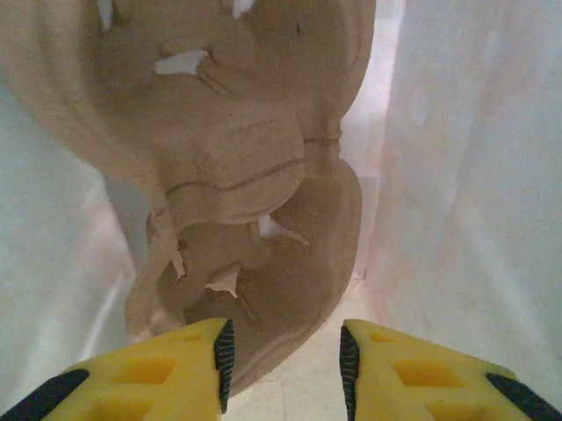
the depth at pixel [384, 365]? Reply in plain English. The camera sees pixel [384, 365] at a depth of 2.5 in.
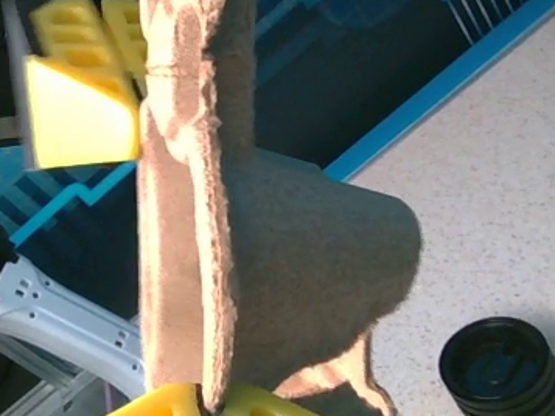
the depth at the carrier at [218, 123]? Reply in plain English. The camera sees the carrier at [218, 123] at a depth of 3.5 in.
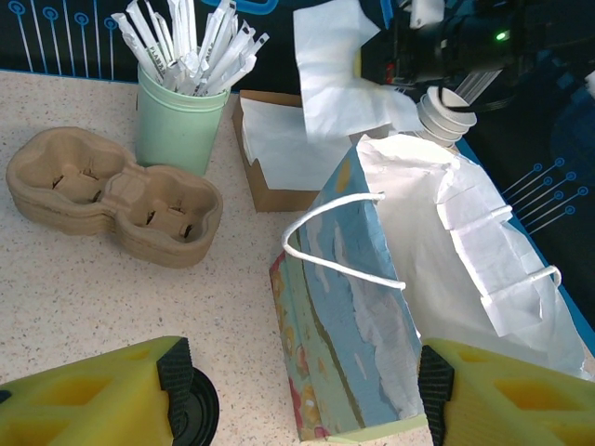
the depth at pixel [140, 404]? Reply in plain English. The camera sees pixel [140, 404] at a depth of 2.6 in.
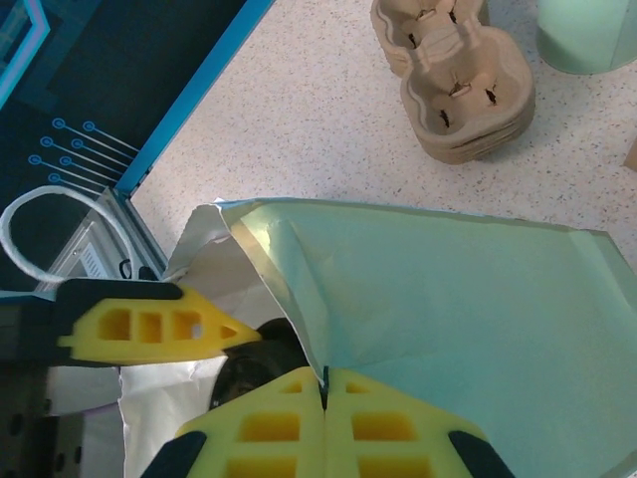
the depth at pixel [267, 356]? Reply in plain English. The camera sees pixel [267, 356] at a depth of 5.3 in.
